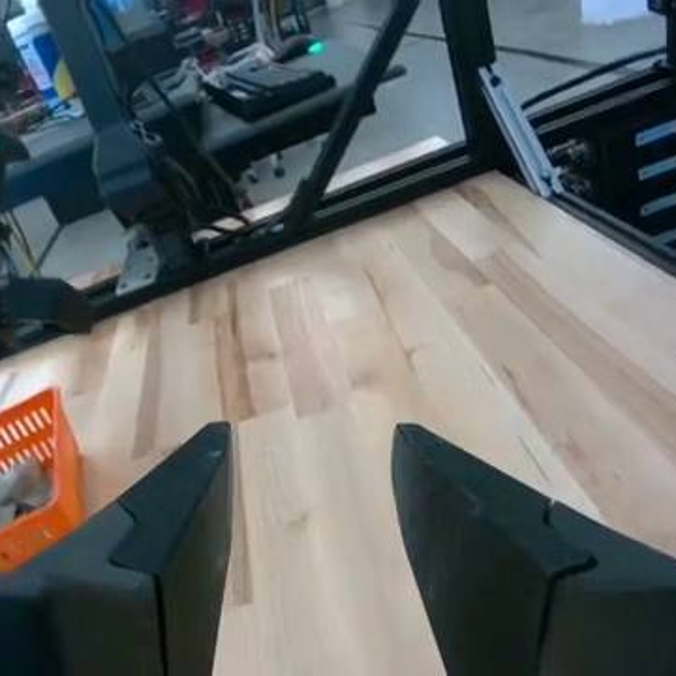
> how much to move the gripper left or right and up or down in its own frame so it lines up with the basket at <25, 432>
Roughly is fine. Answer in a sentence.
You'd move 8 inches left and 7 inches down.
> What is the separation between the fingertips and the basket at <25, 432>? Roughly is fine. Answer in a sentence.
The gap is 17 inches.
